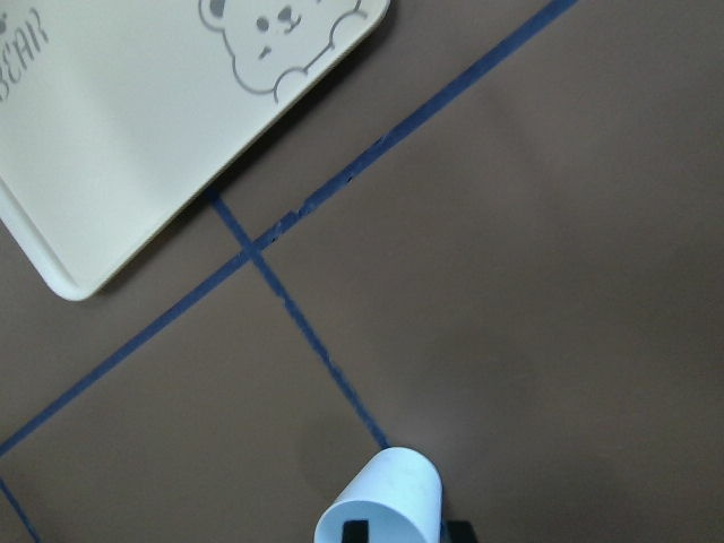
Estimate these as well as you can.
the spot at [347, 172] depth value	14.4in
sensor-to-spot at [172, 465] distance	18.1in
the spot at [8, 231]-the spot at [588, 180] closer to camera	the spot at [588, 180]
